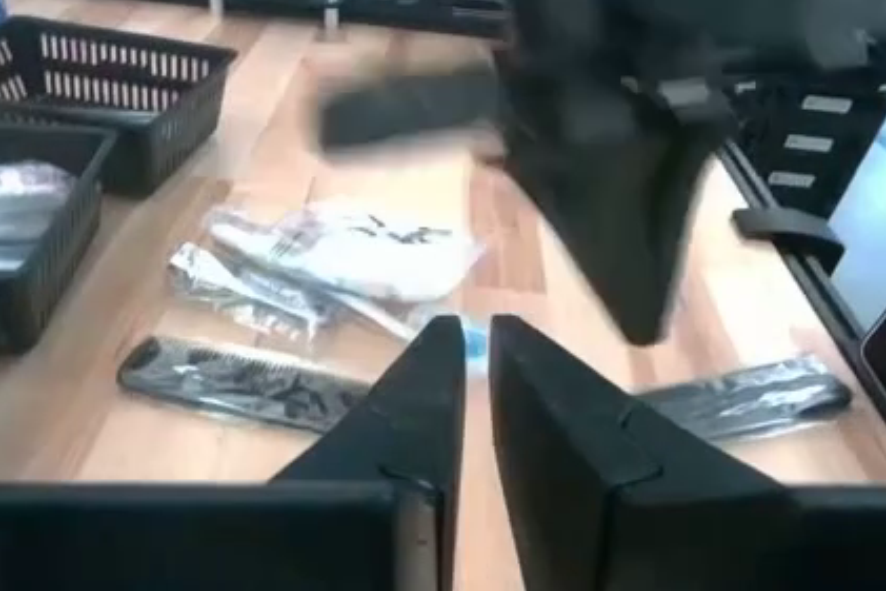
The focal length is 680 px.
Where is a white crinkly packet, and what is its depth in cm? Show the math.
Location: (346, 251)
Opposite edges: (209, 223), (466, 275)
Apparent size = √((466 − 209)² + (275 − 223)²) = 262 px
Real size ≈ 14.0 cm
Distance from the camera = focal length × real size ÷ apparent size = 680 × 14.0 ÷ 262 = 36.3 cm
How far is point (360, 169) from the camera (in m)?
0.428
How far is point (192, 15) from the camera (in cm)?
63.0
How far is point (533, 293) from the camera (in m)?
0.346
